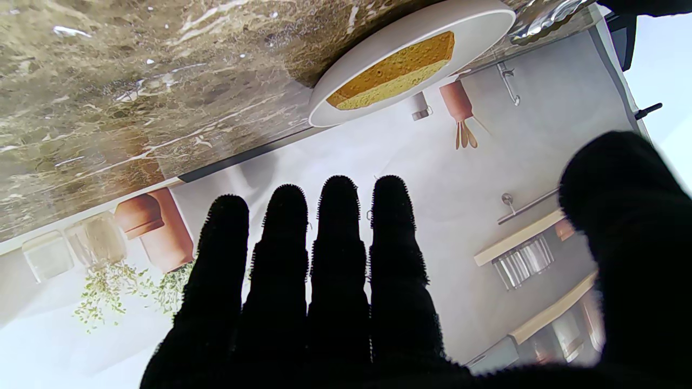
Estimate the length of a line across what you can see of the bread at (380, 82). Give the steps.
True span ~ 15.9 cm
Endpoints: (336, 107), (454, 42)
Apparent span = sqrt((454 - 336)**2 + (107 - 42)**2) = 135 px
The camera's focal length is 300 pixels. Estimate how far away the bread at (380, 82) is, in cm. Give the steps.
Depth = focal length * true span / apparent span = 300 * 15.9 / 135 = 35.3 cm
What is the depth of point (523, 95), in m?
0.822
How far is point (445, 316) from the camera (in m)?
0.692
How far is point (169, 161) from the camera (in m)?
0.421
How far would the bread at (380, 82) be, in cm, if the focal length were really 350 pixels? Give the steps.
Depth = focal length * true span / apparent span = 350 * 15.9 / 135 = 41.2 cm
